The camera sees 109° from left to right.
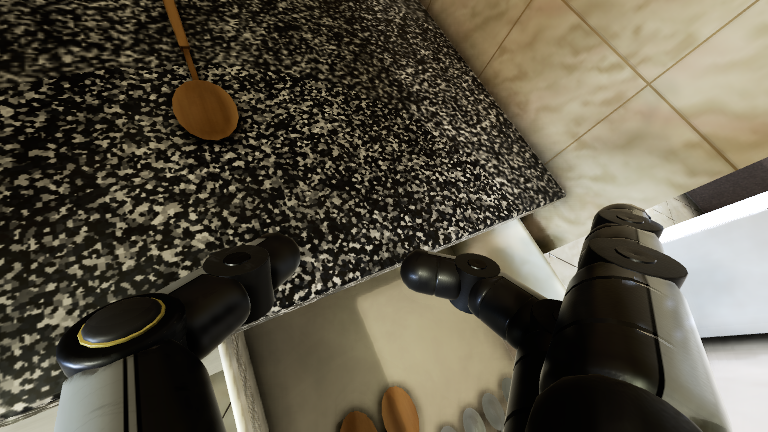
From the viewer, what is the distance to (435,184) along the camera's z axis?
0.34m

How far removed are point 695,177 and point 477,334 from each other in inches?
15.66

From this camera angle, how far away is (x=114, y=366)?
6.8 cm

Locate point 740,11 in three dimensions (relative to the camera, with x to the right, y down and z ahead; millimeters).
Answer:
(332, -190, 256)

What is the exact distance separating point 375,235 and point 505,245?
306 millimetres

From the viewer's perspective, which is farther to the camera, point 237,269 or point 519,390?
point 237,269

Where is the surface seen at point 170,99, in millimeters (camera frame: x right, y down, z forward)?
(-219, -119, 282)

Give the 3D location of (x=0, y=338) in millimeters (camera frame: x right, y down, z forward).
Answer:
(-234, 75, 168)

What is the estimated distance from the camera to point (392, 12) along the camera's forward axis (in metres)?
0.52

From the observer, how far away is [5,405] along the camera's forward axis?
15.7 cm

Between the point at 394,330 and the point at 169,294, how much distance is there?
447mm

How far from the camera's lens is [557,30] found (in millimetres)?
384

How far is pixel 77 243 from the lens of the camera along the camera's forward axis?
0.663 ft

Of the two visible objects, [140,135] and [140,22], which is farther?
[140,22]

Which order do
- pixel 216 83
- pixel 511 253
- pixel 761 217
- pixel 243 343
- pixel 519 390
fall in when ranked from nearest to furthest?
1. pixel 519 390
2. pixel 216 83
3. pixel 243 343
4. pixel 511 253
5. pixel 761 217

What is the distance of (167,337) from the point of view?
81mm

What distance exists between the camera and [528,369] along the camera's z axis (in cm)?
8.3

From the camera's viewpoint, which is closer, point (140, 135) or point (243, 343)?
point (140, 135)

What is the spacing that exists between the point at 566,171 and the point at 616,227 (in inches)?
14.86

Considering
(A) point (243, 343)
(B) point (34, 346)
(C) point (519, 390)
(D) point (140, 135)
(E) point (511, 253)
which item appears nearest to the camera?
(C) point (519, 390)

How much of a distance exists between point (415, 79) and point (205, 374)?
0.46 metres

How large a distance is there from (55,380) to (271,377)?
27.8 cm

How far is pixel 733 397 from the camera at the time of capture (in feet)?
3.84
